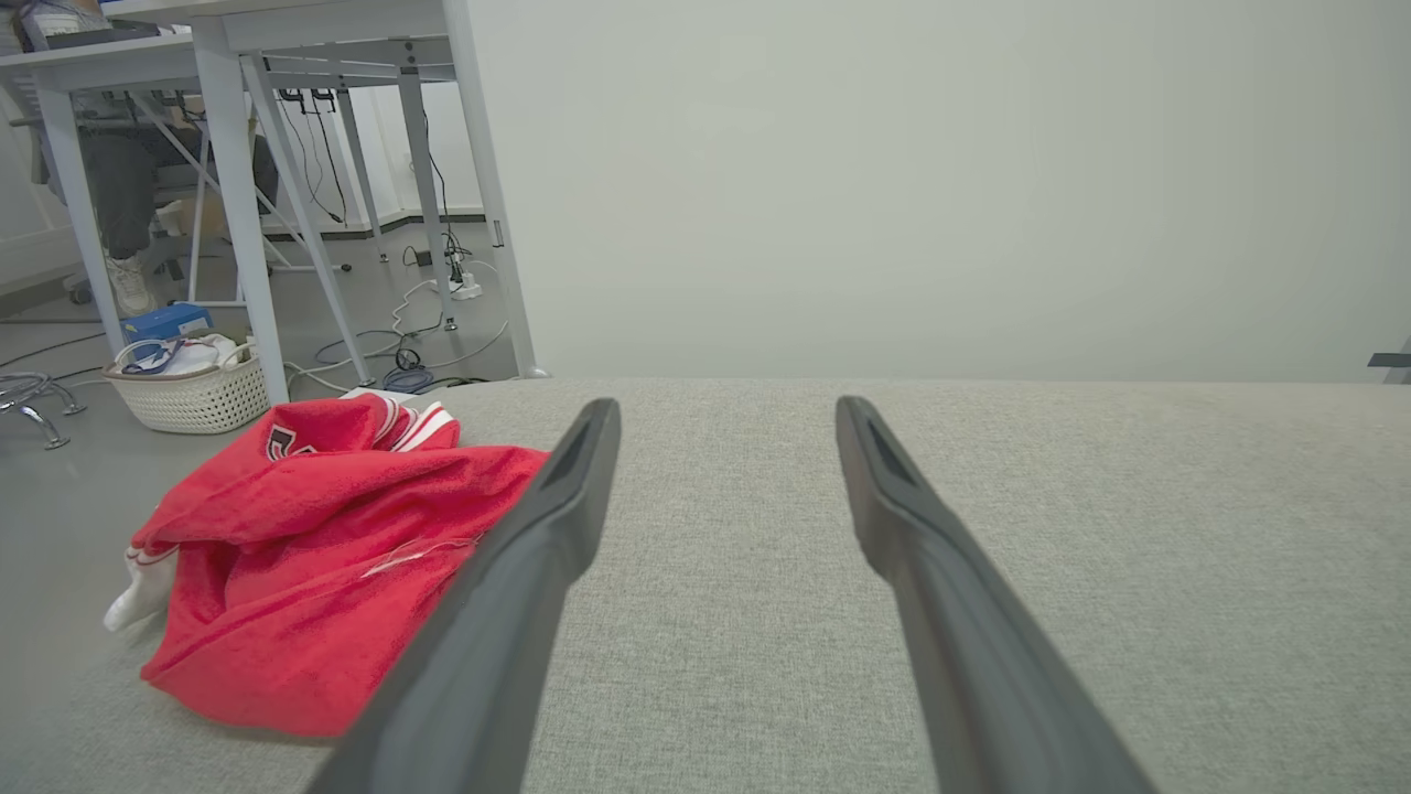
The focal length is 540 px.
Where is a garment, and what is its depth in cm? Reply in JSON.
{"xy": [320, 551], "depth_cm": 23.7}
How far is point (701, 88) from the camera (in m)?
0.592
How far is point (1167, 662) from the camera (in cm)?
22.2
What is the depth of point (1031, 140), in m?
0.579
